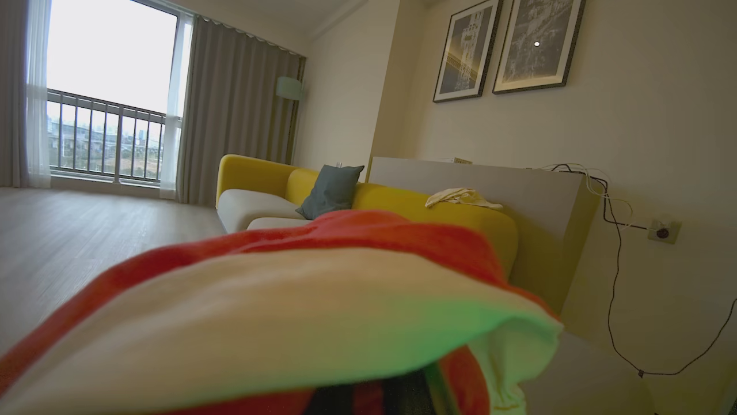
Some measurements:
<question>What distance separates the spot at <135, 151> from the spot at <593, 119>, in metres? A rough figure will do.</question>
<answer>~3.8 m</answer>
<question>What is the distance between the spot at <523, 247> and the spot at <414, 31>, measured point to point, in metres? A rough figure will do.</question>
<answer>~1.8 m</answer>
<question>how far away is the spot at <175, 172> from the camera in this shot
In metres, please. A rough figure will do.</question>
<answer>~3.0 m</answer>
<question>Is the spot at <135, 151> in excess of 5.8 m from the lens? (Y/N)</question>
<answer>N</answer>
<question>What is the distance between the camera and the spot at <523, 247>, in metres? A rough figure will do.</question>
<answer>~1.1 m</answer>
